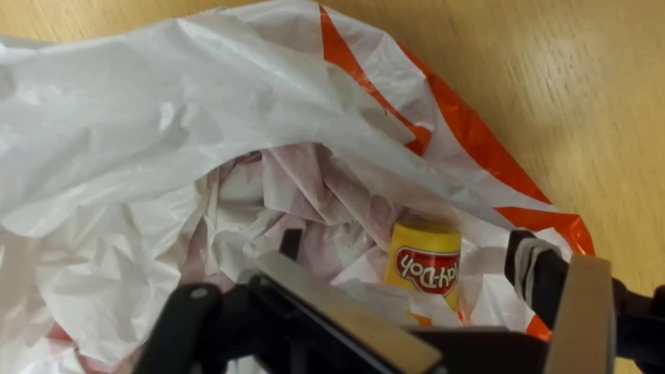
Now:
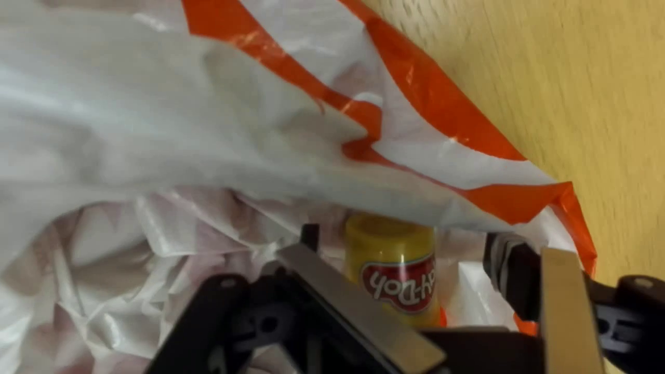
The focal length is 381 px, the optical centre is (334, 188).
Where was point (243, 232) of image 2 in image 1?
[323, 206]
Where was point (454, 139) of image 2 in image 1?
[487, 170]
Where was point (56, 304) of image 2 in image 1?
[202, 217]
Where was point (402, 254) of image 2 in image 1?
[433, 246]
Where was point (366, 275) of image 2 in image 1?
[399, 256]
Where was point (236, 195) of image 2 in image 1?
[324, 180]
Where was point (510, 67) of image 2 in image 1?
[545, 135]
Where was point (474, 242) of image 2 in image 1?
[497, 267]
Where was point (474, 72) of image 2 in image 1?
[514, 133]
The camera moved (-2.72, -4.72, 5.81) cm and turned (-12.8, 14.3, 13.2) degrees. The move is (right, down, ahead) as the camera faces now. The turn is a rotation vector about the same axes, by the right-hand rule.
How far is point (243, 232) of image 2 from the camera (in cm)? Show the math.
Same point in image 1: (323, 206)
Lens distortion: small
Without the rotation = (323, 206) rotated by (12.8, -14.3, -13.2) degrees = (219, 133)
Parallax in y = 133 - 232 = -99 px
Pixels from centre = 133 - 188 = -55 px
Depth = (focal length * move down - pixels from centre * move ahead) / parallax = (381 * (-4.72) - (-55) * 5.81) / (-99) = (-1798.32 - (-319.55)) / (-99) = -1478.77 / (-99) = 14.9 cm
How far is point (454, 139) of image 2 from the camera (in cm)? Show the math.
Same point in image 1: (487, 170)
Lens distortion: small
Without the rotation = (487, 170) rotated by (12.8, -14.3, -13.2) degrees = (372, 63)
Parallax in x = 372 - 454 = -82 px
Pixels from centre = 372 - 334 = 38 px
Depth = (focal length * move right - pixels from centre * move ahead) / parallax = (381 * (-2.72) - 38 * 5.81) / (-82) = (-1036.32 - 220.78) / (-82) = -1257.1 / (-82) = 15.3 cm
